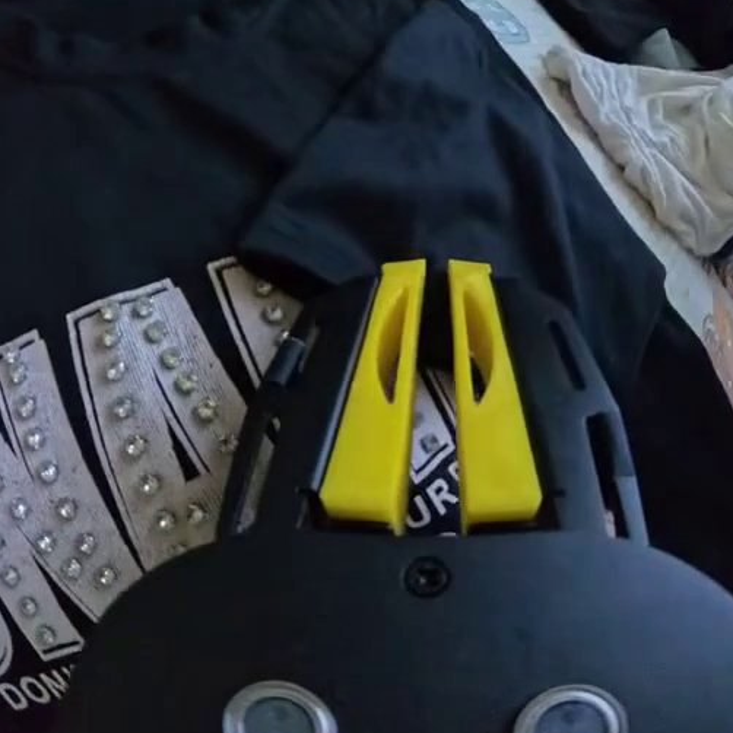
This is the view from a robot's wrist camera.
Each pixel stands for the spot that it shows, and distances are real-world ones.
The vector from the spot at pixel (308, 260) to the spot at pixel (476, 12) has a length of 0.380 m.
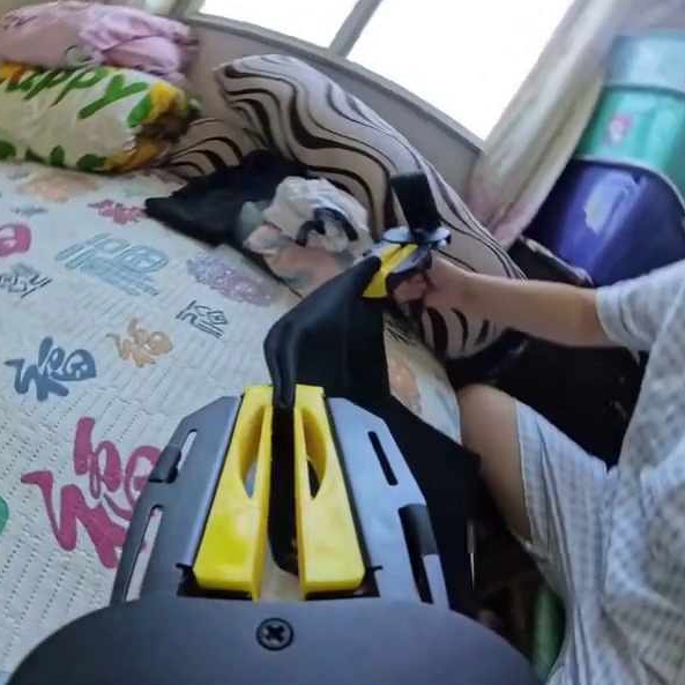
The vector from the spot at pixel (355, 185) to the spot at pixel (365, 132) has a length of 0.195 m.
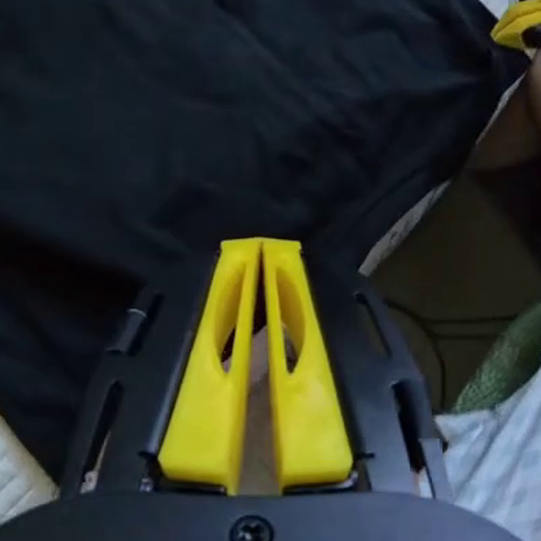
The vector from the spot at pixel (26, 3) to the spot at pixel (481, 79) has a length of 0.546 m.
